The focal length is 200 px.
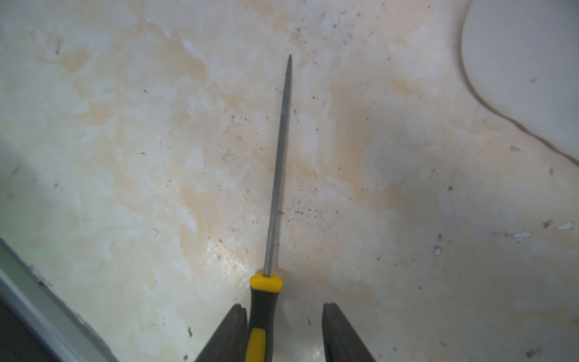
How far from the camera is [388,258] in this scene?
0.349ft

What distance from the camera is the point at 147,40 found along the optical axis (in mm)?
122

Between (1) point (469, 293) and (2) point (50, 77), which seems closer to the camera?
(1) point (469, 293)

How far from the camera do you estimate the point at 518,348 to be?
10.0cm

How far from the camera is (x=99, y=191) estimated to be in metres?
0.119

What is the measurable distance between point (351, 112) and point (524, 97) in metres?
0.087

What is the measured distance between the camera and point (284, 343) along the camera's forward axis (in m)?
0.107

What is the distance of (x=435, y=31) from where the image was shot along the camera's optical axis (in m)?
0.111

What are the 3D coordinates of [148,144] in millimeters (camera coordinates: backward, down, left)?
(-119, -24, 81)

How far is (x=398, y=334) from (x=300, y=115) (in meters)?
0.119

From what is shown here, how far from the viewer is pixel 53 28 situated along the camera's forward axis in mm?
126

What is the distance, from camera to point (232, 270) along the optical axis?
0.111 meters

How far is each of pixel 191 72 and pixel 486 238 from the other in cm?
18.2

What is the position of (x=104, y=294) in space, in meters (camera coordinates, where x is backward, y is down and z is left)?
(-0.116, 0.056, 0.104)

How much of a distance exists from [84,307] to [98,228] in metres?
0.043

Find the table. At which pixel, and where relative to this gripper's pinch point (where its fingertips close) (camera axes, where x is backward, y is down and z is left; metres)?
(125,157), offset (-0.024, -0.068, 0.095)

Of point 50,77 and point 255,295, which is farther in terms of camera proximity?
point 50,77
